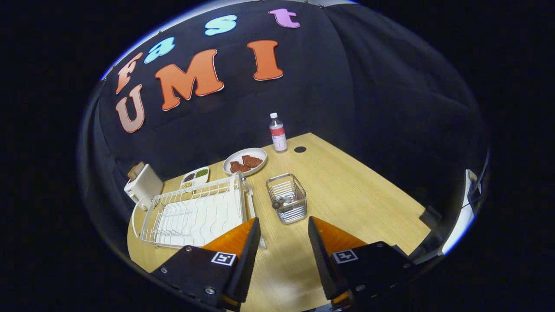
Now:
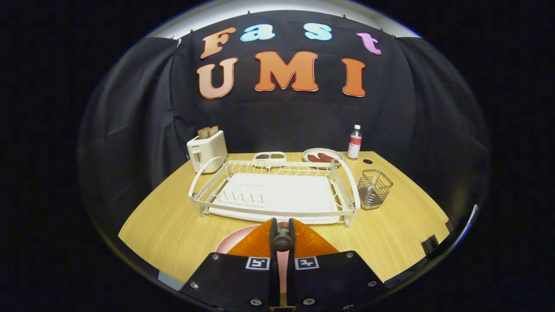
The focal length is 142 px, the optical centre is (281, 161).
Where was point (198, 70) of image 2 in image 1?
[116, 107]
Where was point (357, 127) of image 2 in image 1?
[274, 116]
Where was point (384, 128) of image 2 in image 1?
[317, 104]
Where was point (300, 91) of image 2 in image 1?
[206, 95]
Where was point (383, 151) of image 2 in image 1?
[322, 127]
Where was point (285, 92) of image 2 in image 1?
[193, 102]
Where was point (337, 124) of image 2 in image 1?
[258, 116]
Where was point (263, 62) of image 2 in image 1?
[163, 79]
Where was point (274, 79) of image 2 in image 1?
[177, 93]
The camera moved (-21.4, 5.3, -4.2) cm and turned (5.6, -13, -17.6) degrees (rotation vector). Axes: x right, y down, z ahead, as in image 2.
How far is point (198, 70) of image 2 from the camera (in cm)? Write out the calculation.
Match in image 1: (116, 107)
Lens distortion: too large to triangulate
Estimated depth ≈ 58.0 cm
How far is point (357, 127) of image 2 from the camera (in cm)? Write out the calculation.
Match in image 1: (274, 116)
Lens distortion: too large to triangulate
Estimated depth ≈ 58.6 cm
